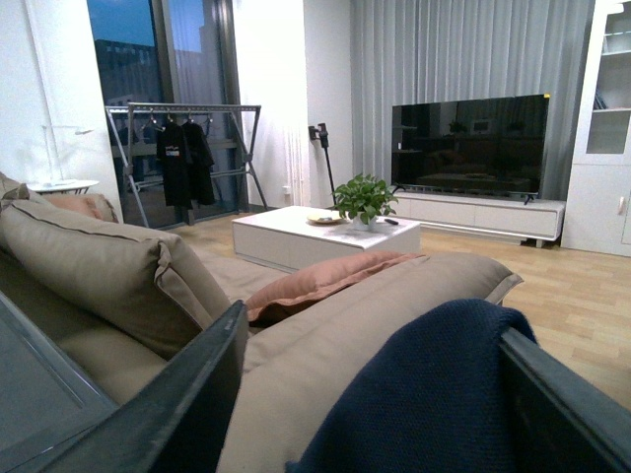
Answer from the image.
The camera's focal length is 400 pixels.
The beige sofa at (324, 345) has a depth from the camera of 59.8 centimetres.
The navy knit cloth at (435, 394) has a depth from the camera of 8.8 centimetres.
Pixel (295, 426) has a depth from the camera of 45.6 centimetres.
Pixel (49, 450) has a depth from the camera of 26.2 centimetres.
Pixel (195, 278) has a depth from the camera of 66.7 centimetres.
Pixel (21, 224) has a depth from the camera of 92.6 centimetres.
